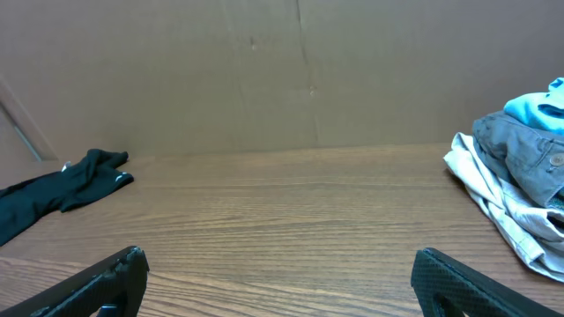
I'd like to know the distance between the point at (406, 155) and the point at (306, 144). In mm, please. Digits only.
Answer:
211
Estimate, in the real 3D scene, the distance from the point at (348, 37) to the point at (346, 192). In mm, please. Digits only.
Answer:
283
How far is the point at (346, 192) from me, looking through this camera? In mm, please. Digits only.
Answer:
466
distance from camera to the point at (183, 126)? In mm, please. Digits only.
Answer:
702
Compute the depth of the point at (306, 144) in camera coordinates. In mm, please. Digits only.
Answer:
647
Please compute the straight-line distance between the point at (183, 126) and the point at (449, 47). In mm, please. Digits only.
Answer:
583
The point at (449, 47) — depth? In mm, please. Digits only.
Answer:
491
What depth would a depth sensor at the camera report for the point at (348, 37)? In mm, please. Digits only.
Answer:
522
